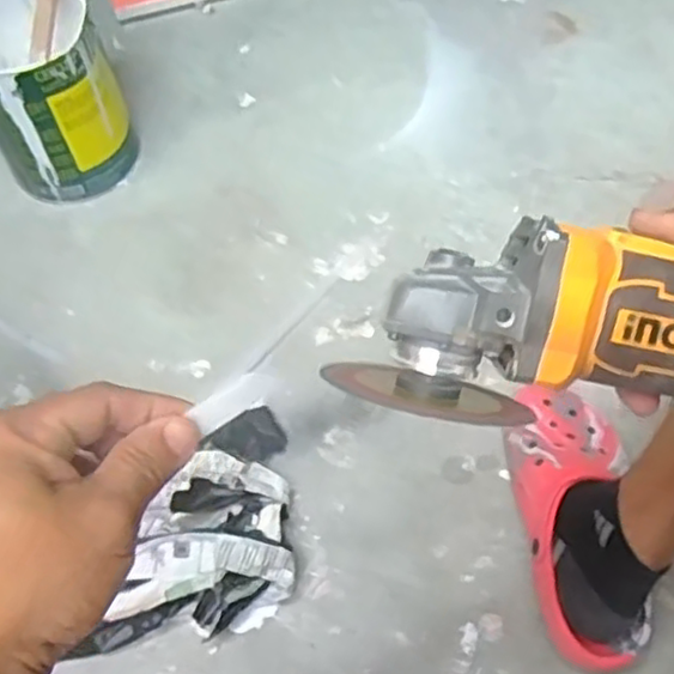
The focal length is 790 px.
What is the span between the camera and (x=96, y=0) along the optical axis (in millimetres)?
1180

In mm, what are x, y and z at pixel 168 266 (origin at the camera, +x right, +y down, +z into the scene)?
(-201, -84, 947)

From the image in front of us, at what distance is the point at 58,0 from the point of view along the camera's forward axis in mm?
917

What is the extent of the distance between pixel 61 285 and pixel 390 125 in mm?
466

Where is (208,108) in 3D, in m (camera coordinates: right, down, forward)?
(-0.172, -0.307, 1.078)

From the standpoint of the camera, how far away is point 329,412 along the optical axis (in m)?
0.837

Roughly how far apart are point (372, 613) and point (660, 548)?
0.870ft

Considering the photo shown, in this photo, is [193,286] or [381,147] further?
[381,147]

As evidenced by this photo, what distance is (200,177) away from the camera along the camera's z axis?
1013 millimetres

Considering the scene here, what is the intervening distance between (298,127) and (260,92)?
0.283 feet

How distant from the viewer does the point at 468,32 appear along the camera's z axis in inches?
44.96

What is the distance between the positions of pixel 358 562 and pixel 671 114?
2.372 feet

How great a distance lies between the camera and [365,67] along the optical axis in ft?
3.623

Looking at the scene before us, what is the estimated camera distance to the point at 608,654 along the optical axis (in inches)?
25.25

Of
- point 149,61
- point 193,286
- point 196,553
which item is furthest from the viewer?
point 149,61

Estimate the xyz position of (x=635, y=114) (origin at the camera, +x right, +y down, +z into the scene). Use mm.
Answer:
(394, -294, 1051)

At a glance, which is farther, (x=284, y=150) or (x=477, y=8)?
(x=477, y=8)

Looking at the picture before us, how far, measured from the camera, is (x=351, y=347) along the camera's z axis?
0.873 m

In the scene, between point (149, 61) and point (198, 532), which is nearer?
point (198, 532)

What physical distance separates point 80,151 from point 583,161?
614 mm

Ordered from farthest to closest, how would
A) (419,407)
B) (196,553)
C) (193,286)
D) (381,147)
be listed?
(381,147) > (193,286) > (196,553) > (419,407)

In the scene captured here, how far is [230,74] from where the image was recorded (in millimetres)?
1114

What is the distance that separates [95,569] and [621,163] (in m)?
0.910
